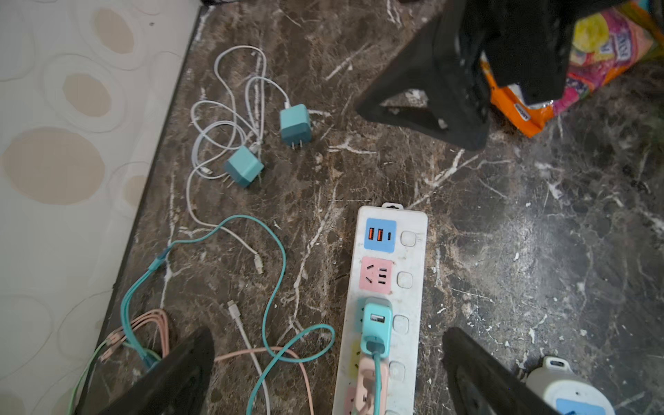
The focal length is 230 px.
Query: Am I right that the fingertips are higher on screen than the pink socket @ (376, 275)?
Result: no
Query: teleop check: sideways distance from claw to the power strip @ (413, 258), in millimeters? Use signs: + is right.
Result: +94
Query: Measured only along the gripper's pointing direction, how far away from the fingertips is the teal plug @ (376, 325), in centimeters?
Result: 8
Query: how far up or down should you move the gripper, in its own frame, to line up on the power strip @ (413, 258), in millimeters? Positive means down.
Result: +71
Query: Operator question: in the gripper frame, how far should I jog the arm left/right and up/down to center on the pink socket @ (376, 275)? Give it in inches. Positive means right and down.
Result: (+2, +4)
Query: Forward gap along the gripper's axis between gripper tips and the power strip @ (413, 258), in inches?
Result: 5
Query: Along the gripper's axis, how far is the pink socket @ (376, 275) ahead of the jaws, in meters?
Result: 0.14
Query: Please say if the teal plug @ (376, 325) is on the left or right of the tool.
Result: right
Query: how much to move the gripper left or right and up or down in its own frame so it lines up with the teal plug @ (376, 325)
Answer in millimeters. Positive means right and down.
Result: (+44, +92)
